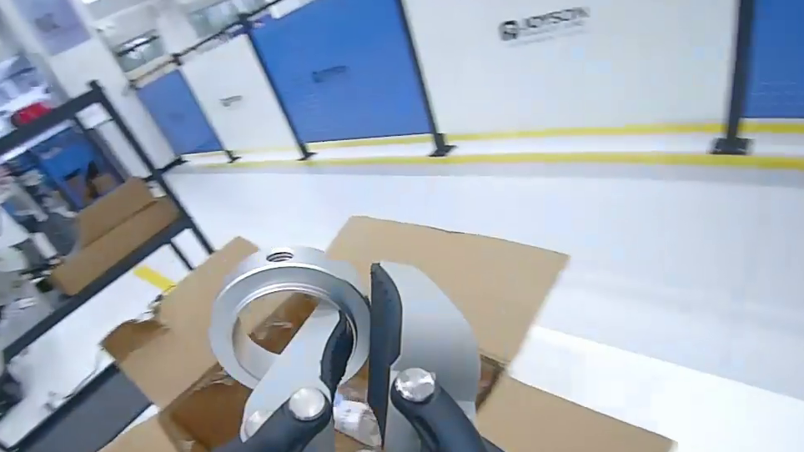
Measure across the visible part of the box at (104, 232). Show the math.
Real size ≈ 13.2 cm
Endpoints: (86, 207), (123, 257)
Apparent size = sqrt((123 - 86)^2 + (257 - 207)^2) = 62 px
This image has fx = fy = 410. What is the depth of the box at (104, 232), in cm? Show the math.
Depth = focal length * real size / apparent size = 410 * 13.2 / 62 = 87.3 cm
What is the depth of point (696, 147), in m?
1.689
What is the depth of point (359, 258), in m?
0.500
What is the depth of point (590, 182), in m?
1.807
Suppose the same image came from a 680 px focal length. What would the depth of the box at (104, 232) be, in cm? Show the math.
Depth = focal length * real size / apparent size = 680 * 13.2 / 62 = 144.8 cm
